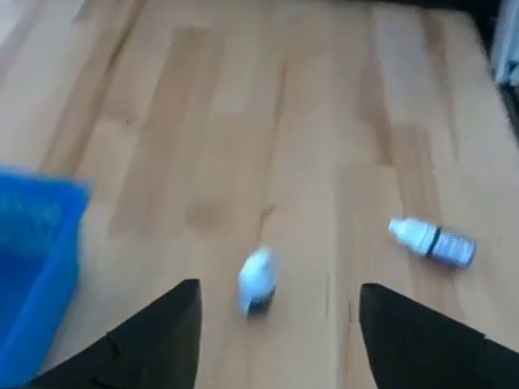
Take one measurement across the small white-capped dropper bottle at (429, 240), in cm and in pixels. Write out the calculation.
Actual size ≈ 4.8 cm
Endpoints: (390, 226), (473, 256)
Size in the image = √((473 - 390)² + (256 - 226)²) = 88 px
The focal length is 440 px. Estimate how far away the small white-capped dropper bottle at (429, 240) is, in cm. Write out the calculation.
Distance = focal length × actual size / size in the image = 440 × 4.8 / 88 = 24.0 cm
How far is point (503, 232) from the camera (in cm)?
27.9
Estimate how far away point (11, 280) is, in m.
0.234
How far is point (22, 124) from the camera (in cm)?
30.2
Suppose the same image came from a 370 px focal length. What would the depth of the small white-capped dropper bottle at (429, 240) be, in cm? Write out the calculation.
Distance = focal length × actual size / size in the image = 370 × 4.8 / 88 = 20.2 cm
